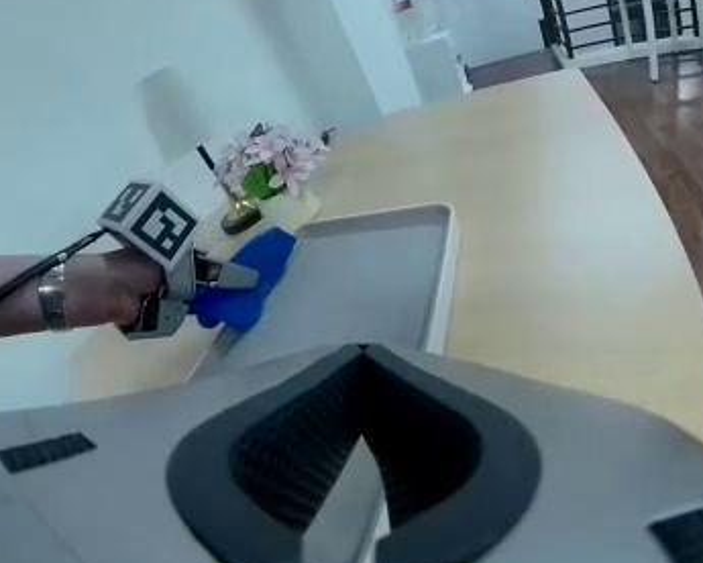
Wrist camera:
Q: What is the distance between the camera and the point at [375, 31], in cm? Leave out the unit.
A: 112.6
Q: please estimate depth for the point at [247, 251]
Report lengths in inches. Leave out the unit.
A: 16.2
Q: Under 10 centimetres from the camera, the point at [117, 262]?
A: No
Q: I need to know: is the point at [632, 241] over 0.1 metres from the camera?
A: Yes
